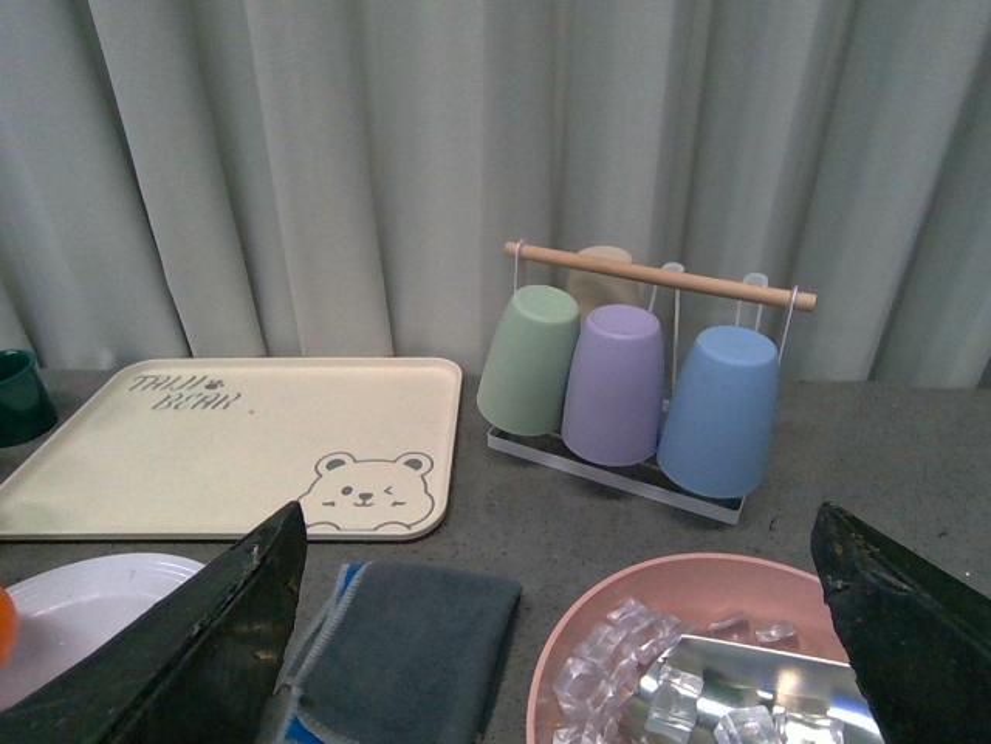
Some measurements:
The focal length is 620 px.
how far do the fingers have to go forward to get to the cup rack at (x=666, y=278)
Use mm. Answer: 386 millimeters
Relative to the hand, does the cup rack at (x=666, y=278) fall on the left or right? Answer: right
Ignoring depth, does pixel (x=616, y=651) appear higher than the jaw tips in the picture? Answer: no
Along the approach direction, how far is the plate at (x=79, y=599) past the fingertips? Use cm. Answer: 19.9 centimeters
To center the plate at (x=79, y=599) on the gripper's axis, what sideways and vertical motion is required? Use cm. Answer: left by 28.3 centimeters / down by 25.7 centimeters
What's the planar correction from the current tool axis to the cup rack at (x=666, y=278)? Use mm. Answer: right by 125 millimeters / down by 105 millimeters
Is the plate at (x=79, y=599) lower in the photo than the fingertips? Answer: yes
